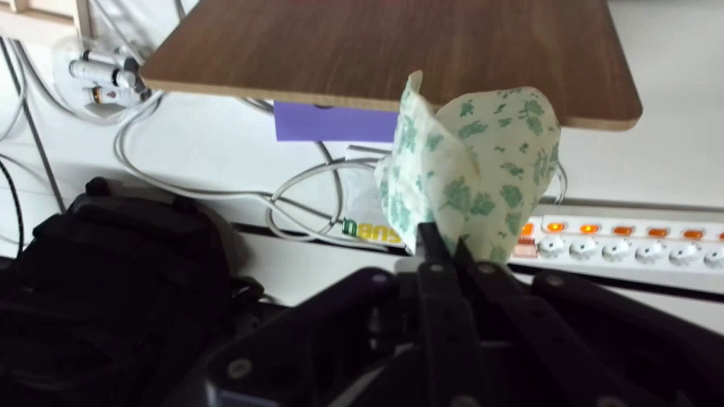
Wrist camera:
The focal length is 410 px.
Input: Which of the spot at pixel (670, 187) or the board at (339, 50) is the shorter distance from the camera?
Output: board at (339, 50)
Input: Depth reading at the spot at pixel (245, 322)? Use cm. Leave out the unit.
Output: 77.7
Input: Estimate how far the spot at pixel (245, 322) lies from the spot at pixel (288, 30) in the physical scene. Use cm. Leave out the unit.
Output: 56.7
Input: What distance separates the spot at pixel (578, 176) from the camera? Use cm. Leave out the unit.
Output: 57.4
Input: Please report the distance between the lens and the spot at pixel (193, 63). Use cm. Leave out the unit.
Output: 35.8
